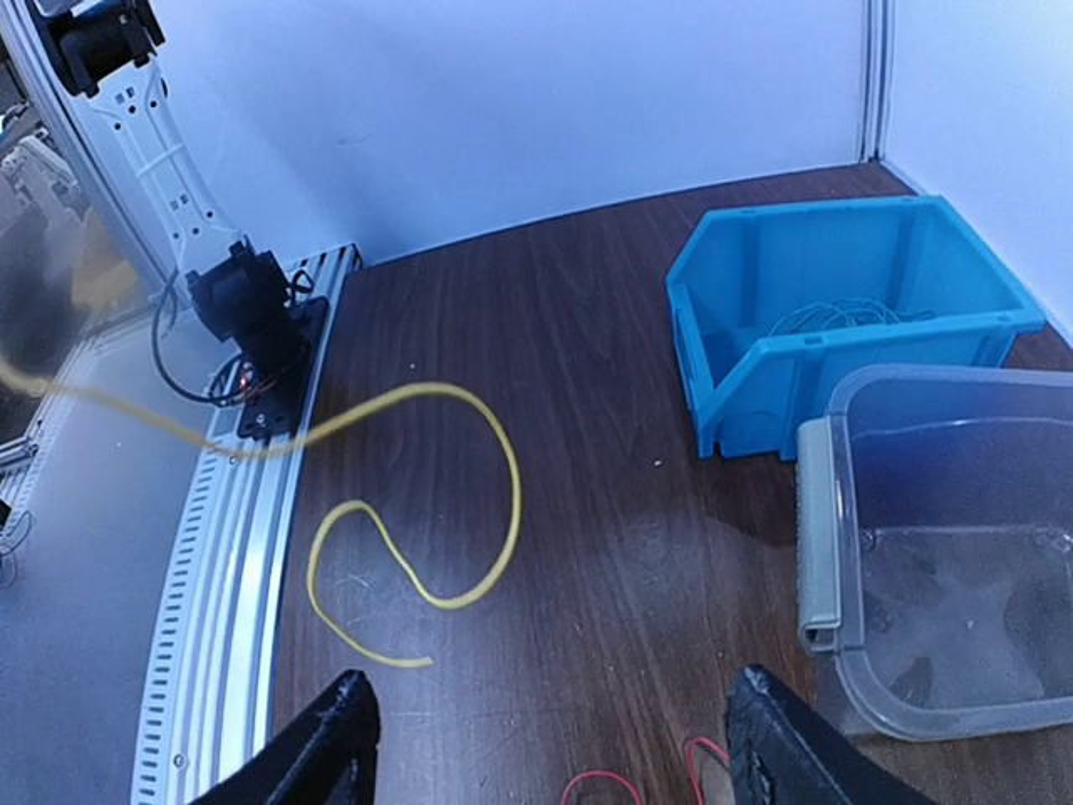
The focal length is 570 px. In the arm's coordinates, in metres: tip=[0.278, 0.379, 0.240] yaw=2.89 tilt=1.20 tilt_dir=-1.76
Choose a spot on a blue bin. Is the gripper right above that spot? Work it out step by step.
Blue bin: pixel (761, 361)
Where the gripper would land: (628, 794)
Gap right in the image ≈ 0.098 m
Gap up in the image ≈ 0.193 m
Image right, in the arm's axes = (cos(yaw), sin(yaw)) = (cos(2.89), sin(2.89)) = (-0.969, 0.249)
Image up, in the arm's axes = (-sin(yaw), cos(yaw)) = (-0.249, -0.969)
Move = gap right × image right + gap up × image up = 0.098 × (-0.969, 0.249) + 0.193 × (-0.249, -0.969) = (-0.143, -0.163) m
Target = tip + move = (0.278, 0.379) + (-0.143, -0.163) = (0.135, 0.216) m
Length of the move = √((-0.143)² + (-0.163)²) = 0.217 m
Lined up (within 0.02 m)? 0.217 ≥ 0.02, so no
